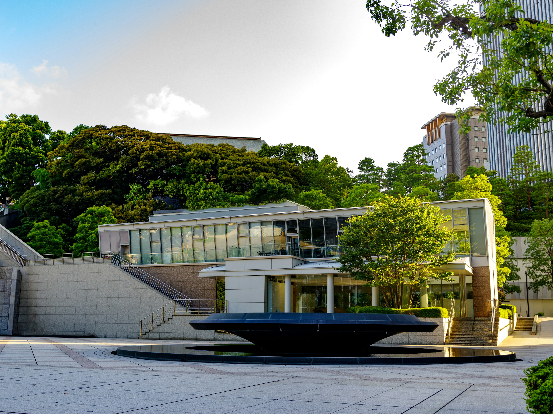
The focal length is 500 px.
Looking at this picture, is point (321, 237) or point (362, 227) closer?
point (362, 227)

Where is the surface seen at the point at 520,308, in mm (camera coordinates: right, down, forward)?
(28934, 12082, 59232)

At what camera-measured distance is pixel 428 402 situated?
23.1 feet

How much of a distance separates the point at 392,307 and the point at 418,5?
19915 mm

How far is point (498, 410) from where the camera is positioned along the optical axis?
6.36 metres

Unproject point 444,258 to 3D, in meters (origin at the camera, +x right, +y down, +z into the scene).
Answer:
(8.80, 2.71, 26.16)

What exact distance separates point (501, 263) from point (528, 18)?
36409 millimetres

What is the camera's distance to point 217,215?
1560 inches

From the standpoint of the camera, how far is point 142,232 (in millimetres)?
39009

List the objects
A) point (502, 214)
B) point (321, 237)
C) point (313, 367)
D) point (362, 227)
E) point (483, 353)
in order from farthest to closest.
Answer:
point (502, 214) → point (321, 237) → point (362, 227) → point (483, 353) → point (313, 367)

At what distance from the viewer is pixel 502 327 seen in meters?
29.1

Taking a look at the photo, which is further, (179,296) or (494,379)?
(179,296)

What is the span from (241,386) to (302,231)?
1066 inches

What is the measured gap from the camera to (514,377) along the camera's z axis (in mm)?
10266

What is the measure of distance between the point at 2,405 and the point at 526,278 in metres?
58.0

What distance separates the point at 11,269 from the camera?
3337 centimetres

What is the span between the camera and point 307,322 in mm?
13662

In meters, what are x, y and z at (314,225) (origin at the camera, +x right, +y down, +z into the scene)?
(2.70, 1.30, 34.92)

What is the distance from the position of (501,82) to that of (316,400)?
715 cm

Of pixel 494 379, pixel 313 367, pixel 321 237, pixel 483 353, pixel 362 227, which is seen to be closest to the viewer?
pixel 494 379

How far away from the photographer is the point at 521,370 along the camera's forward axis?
38.3 ft

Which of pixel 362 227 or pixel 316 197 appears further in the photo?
pixel 316 197

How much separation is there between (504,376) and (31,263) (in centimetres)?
3479
